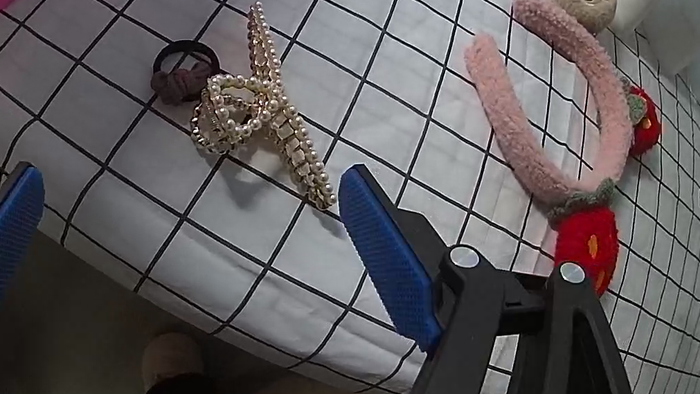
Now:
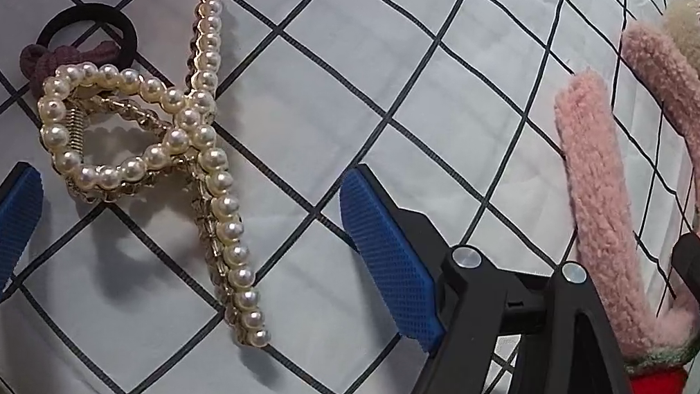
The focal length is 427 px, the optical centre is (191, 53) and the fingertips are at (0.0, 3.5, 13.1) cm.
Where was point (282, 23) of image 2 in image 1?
[294, 36]
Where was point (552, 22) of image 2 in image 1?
[457, 5]
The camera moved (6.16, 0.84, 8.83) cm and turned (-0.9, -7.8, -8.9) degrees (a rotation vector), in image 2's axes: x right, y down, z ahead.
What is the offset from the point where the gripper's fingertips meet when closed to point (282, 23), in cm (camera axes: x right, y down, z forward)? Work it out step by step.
In image 1: (294, 36)
Lens distortion: small
Without the rotation = (294, 36) rotated by (0.9, 7.8, 8.9) degrees = (360, 50)
Disparity in x = 360 - 282 = 78 px
Pixels from centre = 360 - 191 = 169 px
Depth = (focal length * move right - pixels from centre * move ahead) / disparity = (427 * 6.16 - 169 * 8.83) / 78 = (2630.32 - 1492.27) / 78 = 1138.05 / 78 = 14.6 cm
Right of the camera = (x - centre x) * depth / focal length = (282 - 191) * 14.6 / 427 = 3.1 cm
Down from the camera = (y - centre y) * depth / focal length = (23 - 53) * 14.6 / 427 = -1.0 cm
Offset = (right, down, depth) - fingertips = (3.1, -1.0, 14.6) - (0.0, 3.5, 13.1) = (3.1, -4.5, 1.5) cm
If I closed now, would that point be between the fingertips? no
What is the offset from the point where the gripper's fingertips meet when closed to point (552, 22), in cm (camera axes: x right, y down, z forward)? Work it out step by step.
In image 1: (457, 5)
Lens distortion: too large to triangulate
Depth by eye ≈ 13.9 cm
Right of the camera ≈ 16.1 cm
Down from the camera ≈ -1.4 cm
Offset = (right, down, depth) - fingertips = (16.1, -1.4, 13.9) - (0.0, 3.5, 13.1) = (16.1, -4.9, 0.8) cm
If I closed now, would that point be between the fingertips? no
